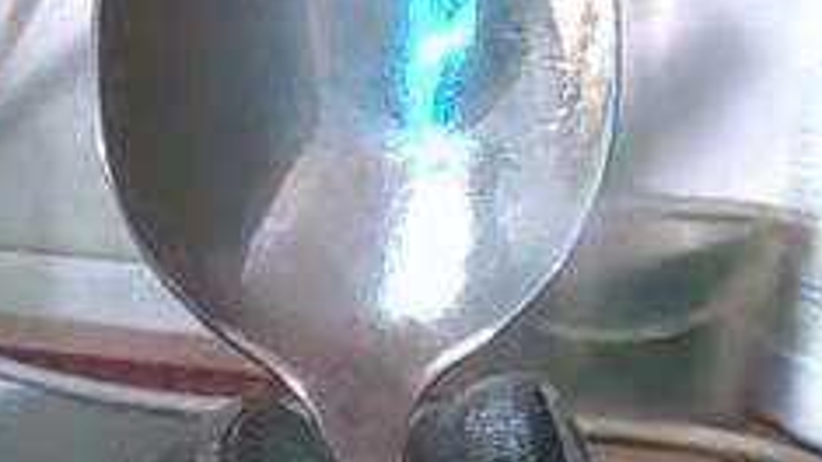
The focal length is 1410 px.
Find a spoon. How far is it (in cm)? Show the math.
Position in the image: (355, 43)
Endpoints: (113, 178), (599, 178)
Size in the image = 599 - 113 = 486 px
True size ~ 4.0 cm
Depth = focal length * true size / size in the image = 1410 * 4.0 / 486 = 11.6 cm
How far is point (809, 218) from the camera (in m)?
0.572
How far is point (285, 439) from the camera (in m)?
0.096
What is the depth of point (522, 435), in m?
0.094
